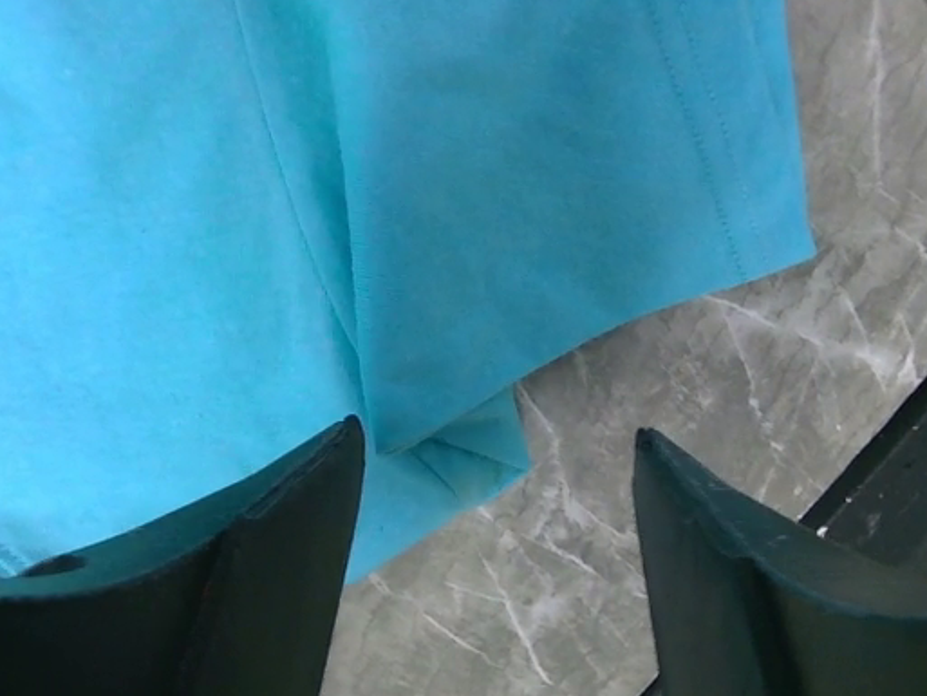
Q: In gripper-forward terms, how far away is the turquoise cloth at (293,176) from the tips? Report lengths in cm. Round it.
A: Around 5 cm
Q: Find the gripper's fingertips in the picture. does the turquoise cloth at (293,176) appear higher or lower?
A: Higher
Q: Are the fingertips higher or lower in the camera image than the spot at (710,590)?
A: Higher
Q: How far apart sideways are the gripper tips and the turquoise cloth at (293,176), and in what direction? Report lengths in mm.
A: Left: 45 mm
